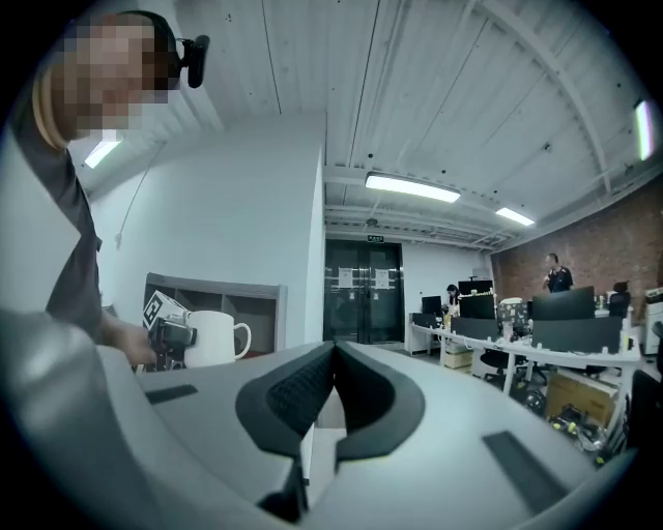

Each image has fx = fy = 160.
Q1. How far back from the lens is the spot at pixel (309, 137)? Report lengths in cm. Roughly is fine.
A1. 103 centimetres.

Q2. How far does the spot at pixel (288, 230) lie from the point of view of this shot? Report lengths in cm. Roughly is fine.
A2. 84 centimetres.

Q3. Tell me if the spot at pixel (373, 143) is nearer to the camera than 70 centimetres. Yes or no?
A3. No.

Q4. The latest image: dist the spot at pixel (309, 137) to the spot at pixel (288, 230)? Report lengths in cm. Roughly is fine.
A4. 85 centimetres.

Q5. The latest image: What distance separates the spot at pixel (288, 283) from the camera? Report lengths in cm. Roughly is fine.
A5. 77 centimetres.

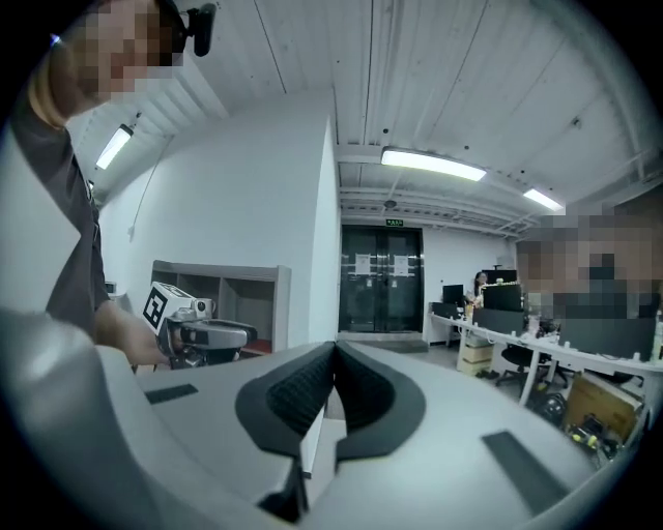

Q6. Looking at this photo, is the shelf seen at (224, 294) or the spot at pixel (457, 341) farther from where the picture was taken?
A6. The spot at pixel (457, 341).

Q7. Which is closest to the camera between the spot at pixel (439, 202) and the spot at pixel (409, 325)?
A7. The spot at pixel (439, 202).

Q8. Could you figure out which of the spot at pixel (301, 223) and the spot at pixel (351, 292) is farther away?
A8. The spot at pixel (351, 292).

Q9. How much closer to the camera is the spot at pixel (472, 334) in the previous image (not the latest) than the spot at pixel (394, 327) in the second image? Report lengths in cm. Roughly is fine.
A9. 174 centimetres.

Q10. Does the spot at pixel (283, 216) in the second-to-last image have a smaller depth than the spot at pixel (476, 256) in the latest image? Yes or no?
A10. Yes.

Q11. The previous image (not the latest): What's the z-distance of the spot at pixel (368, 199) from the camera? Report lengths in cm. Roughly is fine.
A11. 249 centimetres.

